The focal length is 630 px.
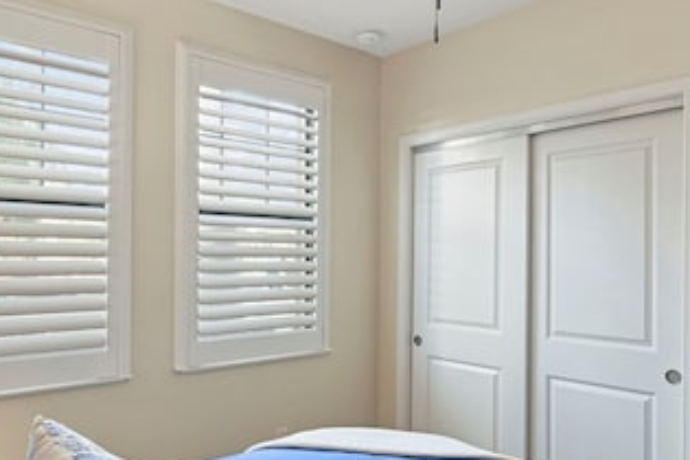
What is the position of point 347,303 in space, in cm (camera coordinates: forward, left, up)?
(362, -1, -43)

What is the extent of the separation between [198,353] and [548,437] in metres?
1.74

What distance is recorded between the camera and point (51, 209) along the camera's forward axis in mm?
2457

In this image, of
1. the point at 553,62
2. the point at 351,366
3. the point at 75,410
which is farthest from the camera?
the point at 351,366

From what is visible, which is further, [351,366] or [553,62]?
[351,366]

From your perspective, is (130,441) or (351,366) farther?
(351,366)

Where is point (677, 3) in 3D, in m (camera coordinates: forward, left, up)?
(2.60, -1.32, 0.90)

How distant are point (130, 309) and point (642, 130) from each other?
7.71ft

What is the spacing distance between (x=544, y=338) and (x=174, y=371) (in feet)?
5.84

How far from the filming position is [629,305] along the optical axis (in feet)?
9.19

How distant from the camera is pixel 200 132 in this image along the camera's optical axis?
9.79 ft

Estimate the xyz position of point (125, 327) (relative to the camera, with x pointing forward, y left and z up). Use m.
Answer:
(2.67, 0.95, -0.42)

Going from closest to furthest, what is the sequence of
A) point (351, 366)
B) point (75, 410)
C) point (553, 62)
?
1. point (75, 410)
2. point (553, 62)
3. point (351, 366)

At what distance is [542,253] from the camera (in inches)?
124

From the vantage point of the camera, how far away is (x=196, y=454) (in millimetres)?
2897

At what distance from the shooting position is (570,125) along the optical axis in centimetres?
303

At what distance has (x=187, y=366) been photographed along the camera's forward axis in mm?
2873

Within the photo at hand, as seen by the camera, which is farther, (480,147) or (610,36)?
(480,147)

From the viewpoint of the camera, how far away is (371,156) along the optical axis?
149 inches

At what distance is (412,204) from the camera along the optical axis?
146 inches

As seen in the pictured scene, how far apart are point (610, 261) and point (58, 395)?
2438 millimetres

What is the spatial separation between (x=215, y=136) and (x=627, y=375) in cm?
217

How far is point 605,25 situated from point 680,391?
1.58 meters
